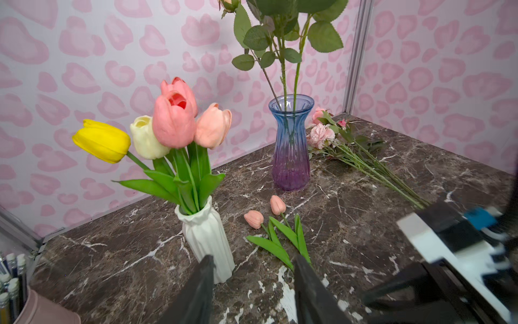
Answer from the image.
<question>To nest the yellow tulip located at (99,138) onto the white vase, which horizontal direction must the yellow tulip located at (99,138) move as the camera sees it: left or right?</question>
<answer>Right</answer>
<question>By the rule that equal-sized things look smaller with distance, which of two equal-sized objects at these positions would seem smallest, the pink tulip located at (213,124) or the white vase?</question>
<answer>The white vase</answer>
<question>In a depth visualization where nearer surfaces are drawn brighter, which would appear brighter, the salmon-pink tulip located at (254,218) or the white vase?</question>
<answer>The white vase</answer>
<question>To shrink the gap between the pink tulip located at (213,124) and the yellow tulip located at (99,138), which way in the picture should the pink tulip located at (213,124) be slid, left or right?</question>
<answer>Left</answer>
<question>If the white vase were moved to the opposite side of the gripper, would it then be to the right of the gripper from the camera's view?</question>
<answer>Yes</answer>
